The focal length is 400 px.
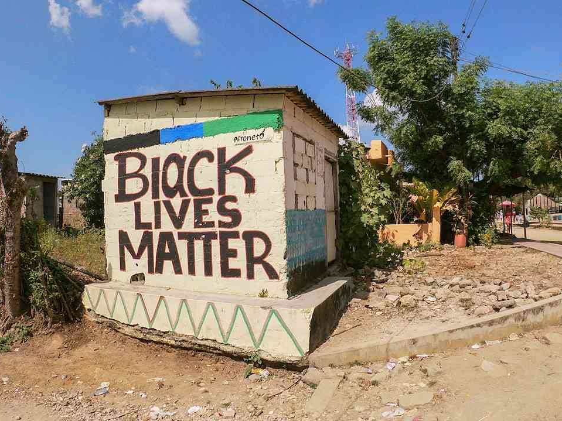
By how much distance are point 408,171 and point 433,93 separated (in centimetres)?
283

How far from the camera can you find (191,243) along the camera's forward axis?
5427 millimetres

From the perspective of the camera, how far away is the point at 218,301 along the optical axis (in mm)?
4784

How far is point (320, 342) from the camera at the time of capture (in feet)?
15.0

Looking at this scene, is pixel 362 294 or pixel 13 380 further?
pixel 362 294

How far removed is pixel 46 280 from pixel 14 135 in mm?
2101

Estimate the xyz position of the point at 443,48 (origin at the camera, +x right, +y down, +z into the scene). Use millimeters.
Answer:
(4937, -4903, 12214)

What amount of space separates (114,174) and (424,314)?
4.90 metres

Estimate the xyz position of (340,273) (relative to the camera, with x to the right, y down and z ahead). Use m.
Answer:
(1.06, 1.11, 7.12)

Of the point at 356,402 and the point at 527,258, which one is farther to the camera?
the point at 527,258

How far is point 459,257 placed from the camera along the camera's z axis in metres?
10.1

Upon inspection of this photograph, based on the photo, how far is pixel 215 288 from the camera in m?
5.23

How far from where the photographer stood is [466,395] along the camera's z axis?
349 cm

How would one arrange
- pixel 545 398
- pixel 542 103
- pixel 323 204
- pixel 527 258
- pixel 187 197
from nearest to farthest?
pixel 545 398, pixel 187 197, pixel 323 204, pixel 527 258, pixel 542 103

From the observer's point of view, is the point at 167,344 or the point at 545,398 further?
the point at 167,344

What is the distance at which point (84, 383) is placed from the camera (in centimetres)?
457

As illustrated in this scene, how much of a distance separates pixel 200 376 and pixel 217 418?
93 cm

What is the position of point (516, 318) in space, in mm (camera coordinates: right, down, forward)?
(2681, 1234, 4588)

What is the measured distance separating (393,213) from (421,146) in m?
2.40

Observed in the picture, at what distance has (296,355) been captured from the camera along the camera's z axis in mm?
4329

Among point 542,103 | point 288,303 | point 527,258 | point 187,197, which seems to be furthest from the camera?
point 542,103

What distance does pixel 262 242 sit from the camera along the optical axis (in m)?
4.93

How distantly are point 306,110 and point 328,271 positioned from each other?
2.63 meters
